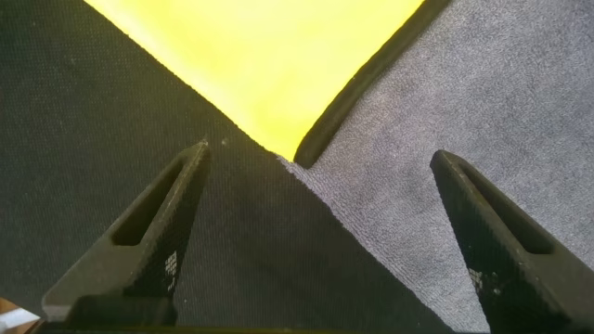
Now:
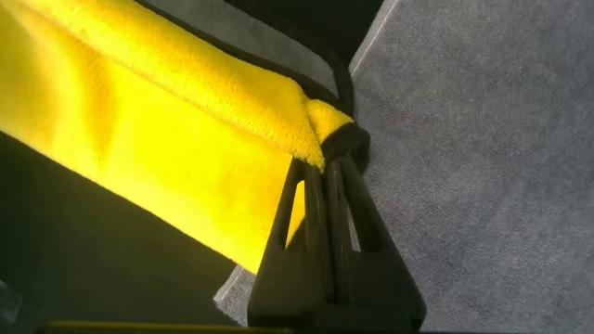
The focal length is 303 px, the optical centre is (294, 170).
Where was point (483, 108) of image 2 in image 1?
out of view
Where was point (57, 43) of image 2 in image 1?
out of view
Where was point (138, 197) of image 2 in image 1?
out of view
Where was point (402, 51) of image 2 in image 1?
out of view
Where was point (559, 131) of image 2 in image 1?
out of view
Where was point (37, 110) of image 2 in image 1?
out of view
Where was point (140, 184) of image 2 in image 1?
out of view
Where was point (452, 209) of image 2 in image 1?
[551, 94]
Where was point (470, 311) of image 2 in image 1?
[518, 204]
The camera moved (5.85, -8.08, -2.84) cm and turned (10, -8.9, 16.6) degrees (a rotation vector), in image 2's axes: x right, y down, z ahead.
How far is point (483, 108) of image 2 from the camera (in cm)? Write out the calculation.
In image 1: out of view, so can't triangulate
Depth: about 17.3 cm
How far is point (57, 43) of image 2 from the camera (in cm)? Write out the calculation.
In image 1: out of view, so can't triangulate
Depth: about 17.6 cm
